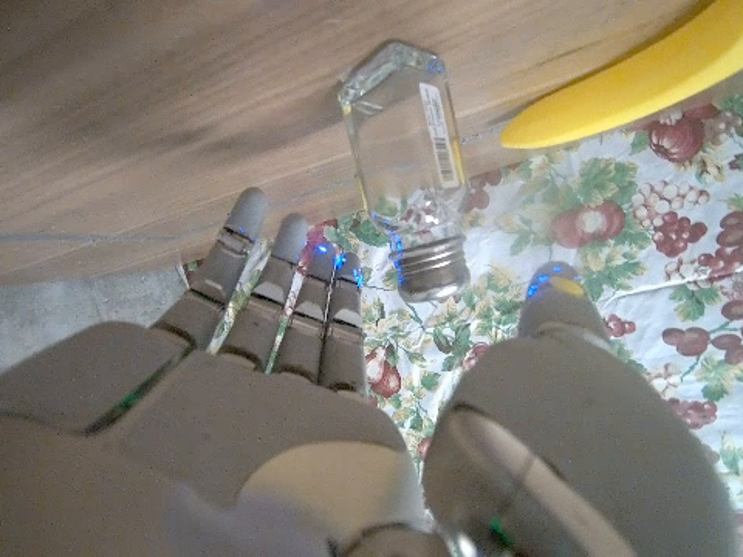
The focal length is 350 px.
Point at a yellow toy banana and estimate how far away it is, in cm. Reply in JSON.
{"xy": [660, 70], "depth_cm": 19.9}
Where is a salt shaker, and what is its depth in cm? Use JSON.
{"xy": [401, 170], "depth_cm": 14.0}
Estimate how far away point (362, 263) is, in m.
0.628
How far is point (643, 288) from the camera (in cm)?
51.7
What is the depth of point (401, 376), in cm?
63.6
